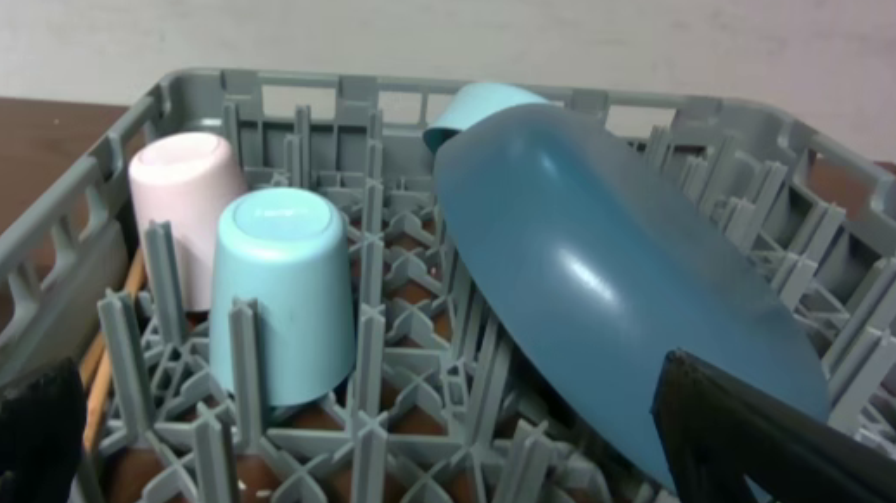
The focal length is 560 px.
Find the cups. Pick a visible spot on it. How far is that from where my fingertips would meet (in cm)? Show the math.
Where the fingertips would meet: pixel (368, 403), depth ≈ 9.5 cm
Cups: pixel (282, 296), depth ≈ 23.7 cm
Forward = object depth − fingertip depth = 23.7 − 9.5 = 14.2 cm
Right of the fingertips ≈ -3.7 cm
Down from the fingertips ≈ 0.7 cm
Straight-line distance = √(forward² + right² + down²) = √(14.2² + (-3.7)² + 0.7²) = 14.7 cm
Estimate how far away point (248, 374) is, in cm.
24.2
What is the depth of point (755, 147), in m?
0.452
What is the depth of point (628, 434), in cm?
17.6
